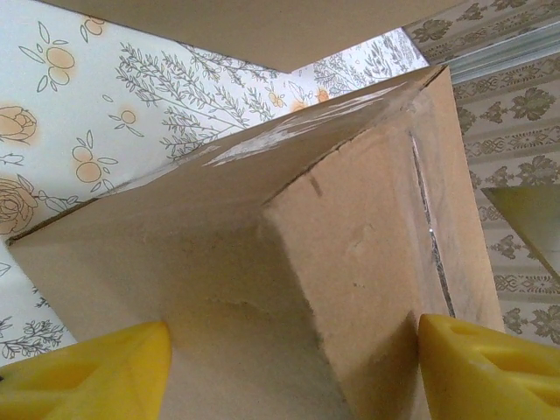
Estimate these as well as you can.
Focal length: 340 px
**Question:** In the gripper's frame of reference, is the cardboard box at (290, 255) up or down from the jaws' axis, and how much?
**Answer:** 4 centimeters up

